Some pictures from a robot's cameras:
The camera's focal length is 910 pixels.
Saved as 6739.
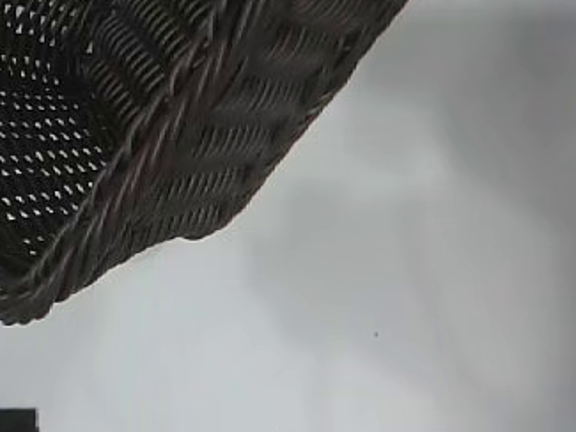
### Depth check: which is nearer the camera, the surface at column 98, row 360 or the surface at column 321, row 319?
The surface at column 321, row 319.

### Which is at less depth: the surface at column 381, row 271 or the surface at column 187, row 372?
The surface at column 381, row 271.

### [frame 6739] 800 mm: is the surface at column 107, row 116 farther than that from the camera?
No.

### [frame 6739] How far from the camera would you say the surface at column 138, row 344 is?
403 mm.

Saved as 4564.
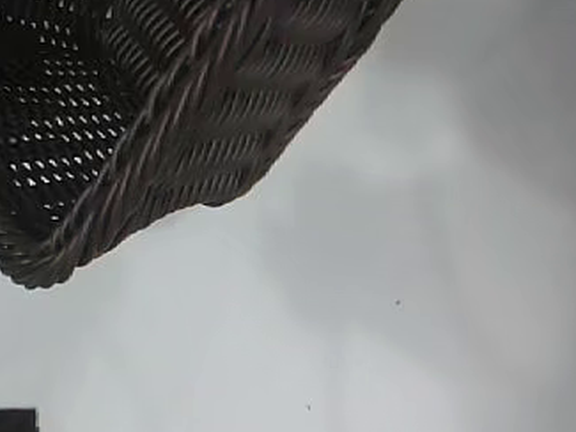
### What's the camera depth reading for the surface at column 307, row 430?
347 mm.

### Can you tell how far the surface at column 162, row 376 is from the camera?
401 mm.

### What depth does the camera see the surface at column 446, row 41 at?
314 mm.

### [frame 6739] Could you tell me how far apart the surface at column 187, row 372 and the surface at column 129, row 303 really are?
46 mm.

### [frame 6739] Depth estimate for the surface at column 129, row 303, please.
408 mm.

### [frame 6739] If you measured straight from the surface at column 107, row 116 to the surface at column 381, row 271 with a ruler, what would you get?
151 mm.

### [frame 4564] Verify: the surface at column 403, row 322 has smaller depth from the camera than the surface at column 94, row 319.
Yes.

